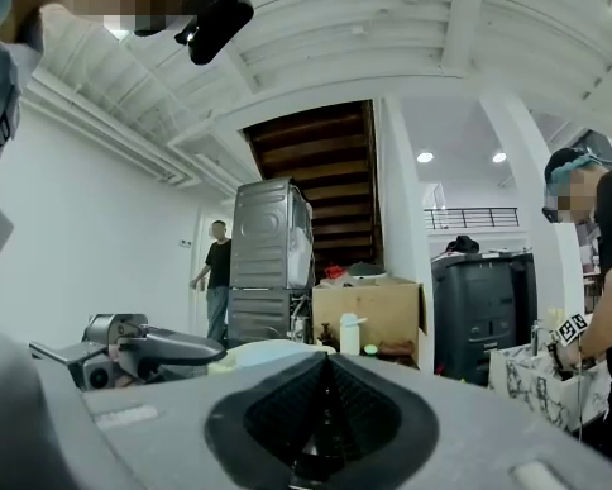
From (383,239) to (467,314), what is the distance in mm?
1959

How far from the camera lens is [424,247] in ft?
3.457

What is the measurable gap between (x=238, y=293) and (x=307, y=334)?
0.738m

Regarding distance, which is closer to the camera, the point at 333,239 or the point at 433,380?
the point at 433,380

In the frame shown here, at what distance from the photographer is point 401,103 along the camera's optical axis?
147.8 centimetres

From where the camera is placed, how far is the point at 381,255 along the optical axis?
117.14 inches

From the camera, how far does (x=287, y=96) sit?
1476mm

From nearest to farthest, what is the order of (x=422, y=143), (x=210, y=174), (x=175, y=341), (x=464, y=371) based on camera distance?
(x=175, y=341)
(x=464, y=371)
(x=422, y=143)
(x=210, y=174)

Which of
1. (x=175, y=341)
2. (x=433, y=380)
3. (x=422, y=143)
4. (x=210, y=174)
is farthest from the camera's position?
(x=210, y=174)

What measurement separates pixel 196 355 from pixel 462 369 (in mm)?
1492

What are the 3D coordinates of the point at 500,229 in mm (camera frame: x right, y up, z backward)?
(3728, 368, -2673)

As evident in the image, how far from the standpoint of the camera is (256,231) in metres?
1.505

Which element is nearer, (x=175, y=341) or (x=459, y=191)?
(x=175, y=341)

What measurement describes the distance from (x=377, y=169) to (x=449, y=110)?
113.7 centimetres

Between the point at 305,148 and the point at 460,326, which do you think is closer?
the point at 460,326

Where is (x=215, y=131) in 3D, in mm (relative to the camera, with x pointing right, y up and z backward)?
(-955, 1194, -1792)

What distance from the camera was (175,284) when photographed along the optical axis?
2.524 m

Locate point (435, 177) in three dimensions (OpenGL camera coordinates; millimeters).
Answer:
(1939, 1053, -2478)

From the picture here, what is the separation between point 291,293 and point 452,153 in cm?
268.7

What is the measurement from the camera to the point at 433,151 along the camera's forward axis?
2.054 metres

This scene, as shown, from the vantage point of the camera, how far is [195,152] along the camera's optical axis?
218.5 cm

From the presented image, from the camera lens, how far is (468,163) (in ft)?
7.107

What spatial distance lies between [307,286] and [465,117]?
2.407 metres
